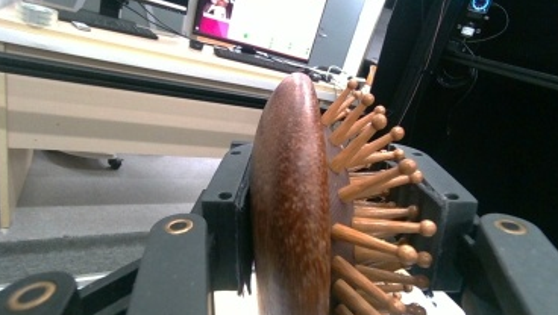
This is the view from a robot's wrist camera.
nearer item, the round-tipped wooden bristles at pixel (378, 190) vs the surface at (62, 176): the round-tipped wooden bristles at pixel (378, 190)
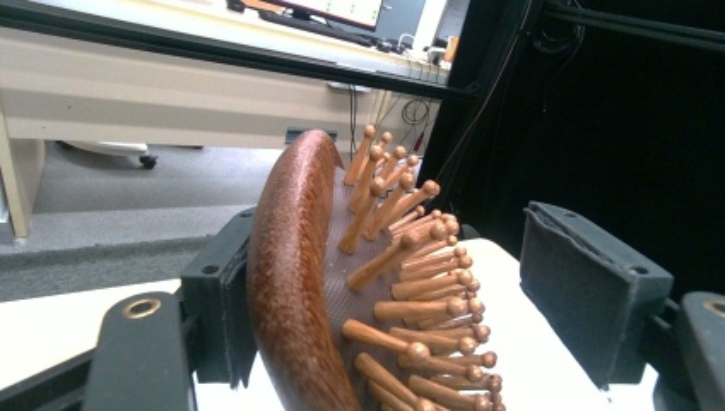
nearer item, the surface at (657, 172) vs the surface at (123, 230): the surface at (657, 172)
